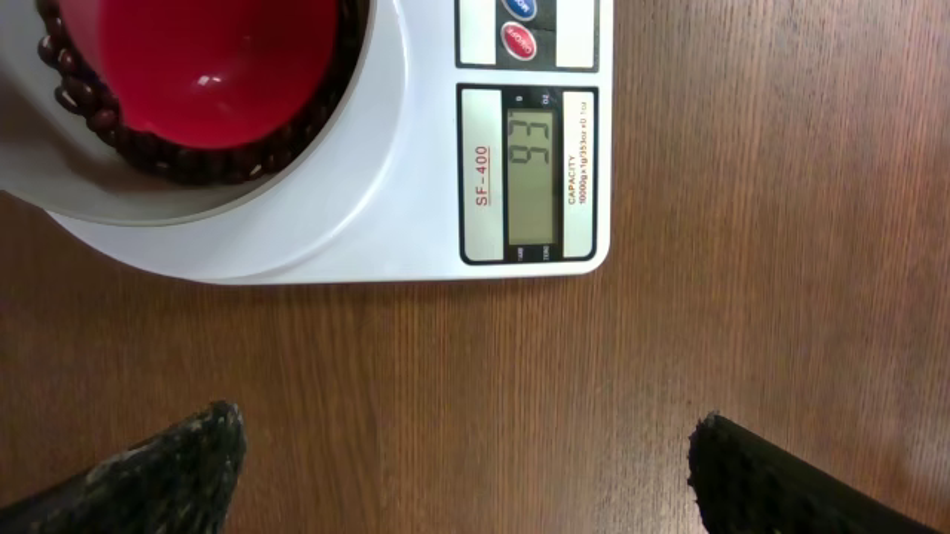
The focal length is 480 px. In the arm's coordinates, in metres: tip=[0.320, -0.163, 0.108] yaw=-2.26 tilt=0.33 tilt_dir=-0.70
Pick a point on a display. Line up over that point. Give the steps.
Display: at (532, 223)
Spot straight below the gripper: (472, 311)
Offset right in the picture ≈ 0.024 m
Offset up in the picture ≈ 0.040 m
Picture right, in the arm's axes = (cos(yaw), sin(yaw)) = (cos(-2.26), sin(-2.26)) = (-0.636, -0.772)
Picture up, in the arm's axes = (-sin(yaw), cos(yaw)) = (0.772, -0.636)
Move = offset right · picture right + offset up · picture up = 0.024 · (-0.636, -0.772) + 0.040 · (0.772, -0.636) = (0.016, -0.044) m
Target = tip + move = (0.320, -0.163) + (0.016, -0.044) = (0.336, -0.207) m
Distance to move = √(0.016² + (-0.044)²) = 0.047 m
Lined up already (within 0.02 m)? 0.047 ≥ 0.02, so no
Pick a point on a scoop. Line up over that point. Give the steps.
Scoop: at (218, 37)
Spot straight below the gripper: (472, 311)
Offset right in the picture ≈ -0.065 m
Offset up in the picture ≈ 0.088 m
Picture right, in the arm's axes = (cos(yaw), sin(yaw)) = (cos(-2.26), sin(-2.26)) = (-0.636, -0.772)
Picture up, in the arm's axes = (-sin(yaw), cos(yaw)) = (0.772, -0.636)
Move = offset right · picture right + offset up · picture up = -0.065 · (-0.636, -0.772) + 0.088 · (0.772, -0.636) = (0.109, -0.006) m
Target = tip + move = (0.320, -0.163) + (0.109, -0.006) = (0.429, -0.169) m
Distance to move = √(0.109² + (-0.006)²) = 0.109 m
Lined up already (within 0.02 m)? 0.109 ≥ 0.02, so no
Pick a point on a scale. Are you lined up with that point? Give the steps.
Scale: at (447, 187)
Spot straight below the gripper: (472, 311)
Offset right in the picture ≈ -0.009 m
Offset up in the picture ≈ 0.053 m
Picture right, in the arm's axes = (cos(yaw), sin(yaw)) = (cos(-2.26), sin(-2.26)) = (-0.636, -0.772)
Picture up, in the arm's axes = (-sin(yaw), cos(yaw)) = (0.772, -0.636)
Move = offset right · picture right + offset up · picture up = -0.009 · (-0.636, -0.772) + 0.053 · (0.772, -0.636) = (0.047, -0.027) m
Target = tip + move = (0.320, -0.163) + (0.047, -0.027) = (0.367, -0.190) m
Distance to move = √(0.047² + (-0.027)²) = 0.054 m
Lined up (within 0.02 m)? 0.054 ≥ 0.02, so no
